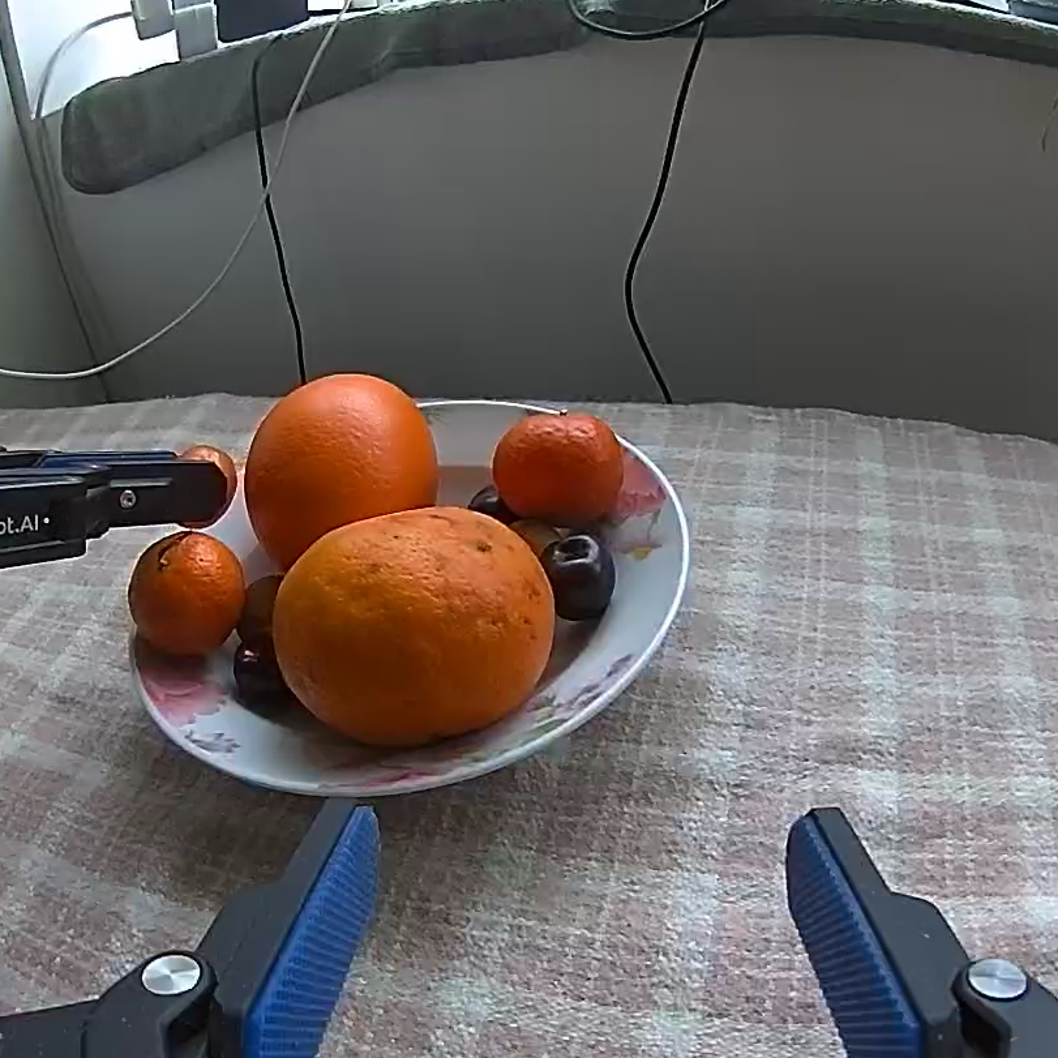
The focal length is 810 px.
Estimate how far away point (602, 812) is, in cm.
21.1
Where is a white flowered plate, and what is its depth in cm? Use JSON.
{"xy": [282, 753], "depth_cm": 19.8}
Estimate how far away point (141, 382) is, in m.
0.588
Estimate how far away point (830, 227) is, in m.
0.393
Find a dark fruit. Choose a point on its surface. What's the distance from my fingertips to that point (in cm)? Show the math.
Where the fingertips would meet: pixel (582, 835), depth: about 12.9 cm
Dark fruit: pixel (579, 564), depth: about 22.8 cm
Forward = object depth - fingertip depth = 22.8 - 12.9 = 9.9 cm
Right of the fingertips: about 0.0 cm
Down from the fingertips: about -5.1 cm
Straight-line distance = sqrt(forward^2 + right^2 + down^2) = sqrt(9.9^2 + 0.0^2 + (-5.1)^2) = 11.1 cm
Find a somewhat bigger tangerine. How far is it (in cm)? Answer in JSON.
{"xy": [412, 629], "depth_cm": 17.9}
